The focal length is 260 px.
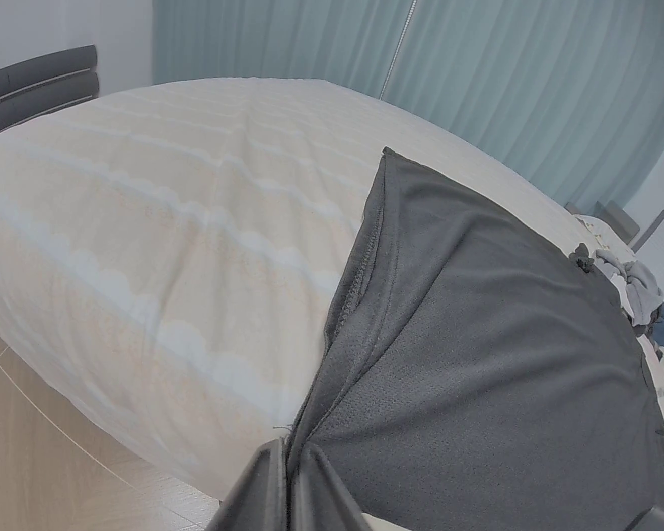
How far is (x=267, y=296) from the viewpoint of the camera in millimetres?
133

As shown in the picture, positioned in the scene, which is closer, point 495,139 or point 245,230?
point 245,230

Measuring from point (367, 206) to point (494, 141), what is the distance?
5.271ft

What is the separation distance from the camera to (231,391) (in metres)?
0.096

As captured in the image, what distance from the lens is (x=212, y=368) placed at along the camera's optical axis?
9.9cm

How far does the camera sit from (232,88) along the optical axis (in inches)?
20.37

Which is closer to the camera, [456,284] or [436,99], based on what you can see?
[456,284]

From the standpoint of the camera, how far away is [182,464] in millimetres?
104

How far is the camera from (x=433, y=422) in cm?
10.6

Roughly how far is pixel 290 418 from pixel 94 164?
0.262 metres

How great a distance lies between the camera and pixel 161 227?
0.143 meters

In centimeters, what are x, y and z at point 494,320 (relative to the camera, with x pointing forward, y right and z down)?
(17.0, 11.6, 3.4)

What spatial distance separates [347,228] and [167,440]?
0.185m

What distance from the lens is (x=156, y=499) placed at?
0.260 meters

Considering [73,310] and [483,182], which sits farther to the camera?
[483,182]

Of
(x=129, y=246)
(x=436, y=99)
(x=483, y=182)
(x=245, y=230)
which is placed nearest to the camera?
(x=129, y=246)

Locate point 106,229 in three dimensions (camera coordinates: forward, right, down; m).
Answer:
(0.126, -0.137, -0.029)

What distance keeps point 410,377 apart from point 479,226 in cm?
23.2

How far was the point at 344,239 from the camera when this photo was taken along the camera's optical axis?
0.636 feet

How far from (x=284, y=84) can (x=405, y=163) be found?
61.9 cm

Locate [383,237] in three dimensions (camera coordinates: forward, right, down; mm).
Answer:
(200, 39, -21)

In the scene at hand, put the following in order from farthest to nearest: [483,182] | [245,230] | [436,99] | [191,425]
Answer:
[436,99] > [483,182] > [245,230] > [191,425]

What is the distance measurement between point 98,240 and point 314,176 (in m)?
0.194
